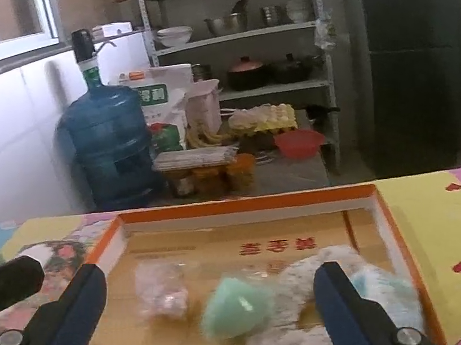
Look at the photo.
> If the photo were rotated 360 degrees, which side would the blue-white tissue pack end up on, left or right?
right
> From the camera's view, which side of the white floral scrunchie should you push, left or right, to slide it toward the blue-white tissue pack?
left
